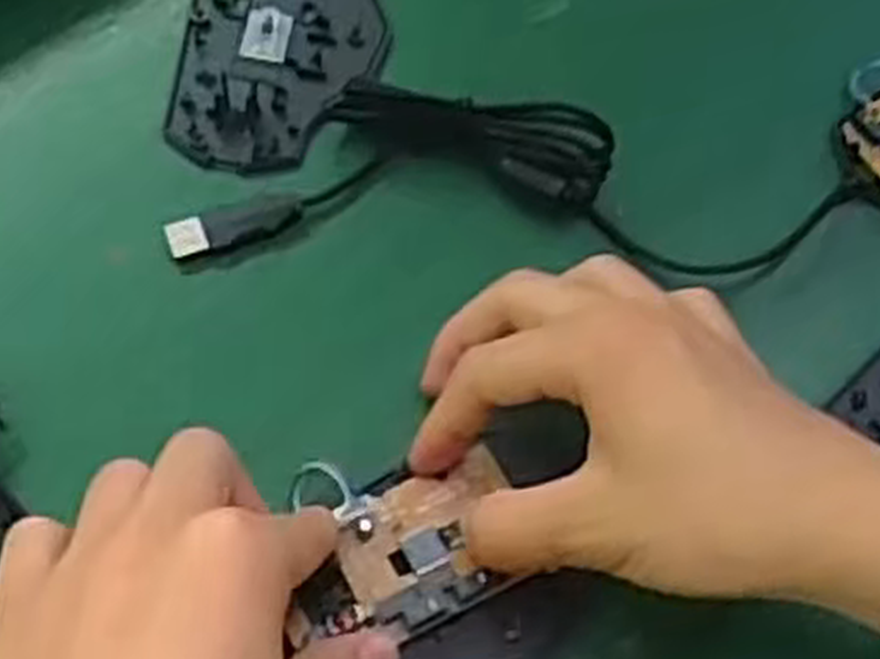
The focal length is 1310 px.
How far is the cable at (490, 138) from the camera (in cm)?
46.4
